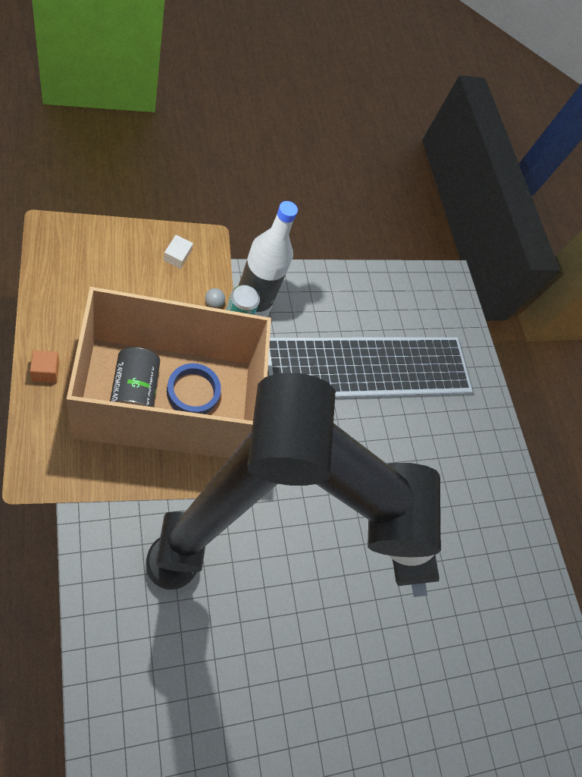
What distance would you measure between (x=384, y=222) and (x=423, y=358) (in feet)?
4.243

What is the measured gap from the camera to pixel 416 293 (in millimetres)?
1437

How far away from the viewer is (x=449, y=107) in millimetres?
2531

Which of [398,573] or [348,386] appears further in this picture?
[348,386]

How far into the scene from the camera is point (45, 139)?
2259mm

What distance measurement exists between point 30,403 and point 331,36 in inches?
96.76

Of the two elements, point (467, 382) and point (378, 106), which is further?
point (378, 106)

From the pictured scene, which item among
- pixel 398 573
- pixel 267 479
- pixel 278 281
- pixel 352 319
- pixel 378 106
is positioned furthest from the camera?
pixel 378 106

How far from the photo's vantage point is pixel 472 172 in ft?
7.907

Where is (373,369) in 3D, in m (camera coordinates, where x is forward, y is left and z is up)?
(1.306, -0.166, 0.039)

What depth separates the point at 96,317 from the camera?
1120 mm

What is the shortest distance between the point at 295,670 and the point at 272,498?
0.283 m

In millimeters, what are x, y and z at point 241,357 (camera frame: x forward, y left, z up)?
(1228, 94, 60)

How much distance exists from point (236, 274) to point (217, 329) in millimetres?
237

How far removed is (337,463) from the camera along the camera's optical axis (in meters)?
0.517

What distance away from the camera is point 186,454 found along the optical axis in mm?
1148

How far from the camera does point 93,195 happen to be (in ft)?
7.261
